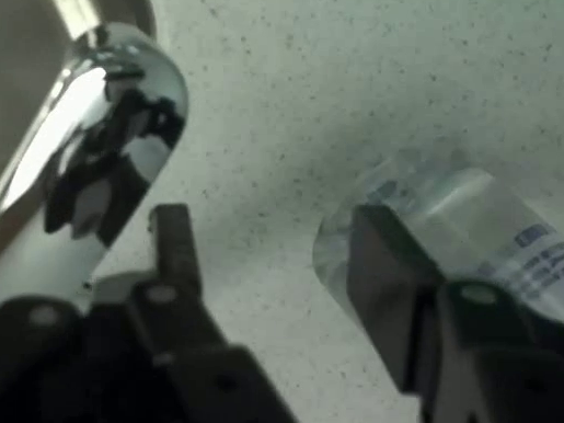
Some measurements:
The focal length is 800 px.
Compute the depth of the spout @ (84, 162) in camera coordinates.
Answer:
14.9 centimetres.
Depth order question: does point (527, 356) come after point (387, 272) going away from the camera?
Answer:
no
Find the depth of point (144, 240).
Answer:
Estimated at 31.4 centimetres.
